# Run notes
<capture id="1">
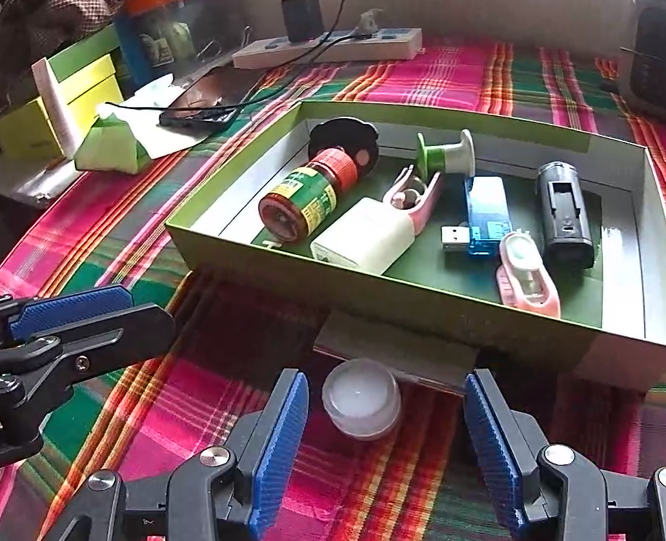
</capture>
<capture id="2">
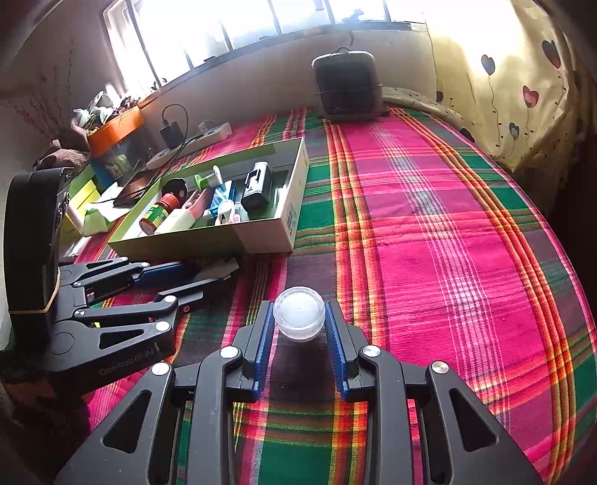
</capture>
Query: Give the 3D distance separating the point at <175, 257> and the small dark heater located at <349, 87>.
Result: 36.6 cm.
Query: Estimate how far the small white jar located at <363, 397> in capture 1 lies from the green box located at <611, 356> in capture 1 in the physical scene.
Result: 9.2 cm.
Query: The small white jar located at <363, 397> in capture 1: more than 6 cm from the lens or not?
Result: Yes.
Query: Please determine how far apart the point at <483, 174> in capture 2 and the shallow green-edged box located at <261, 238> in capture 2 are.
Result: 25.2 cm.
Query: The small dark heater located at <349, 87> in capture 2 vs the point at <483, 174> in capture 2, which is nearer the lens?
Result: The point at <483, 174> in capture 2.
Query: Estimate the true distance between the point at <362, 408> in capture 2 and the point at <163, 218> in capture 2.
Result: 27.7 cm.
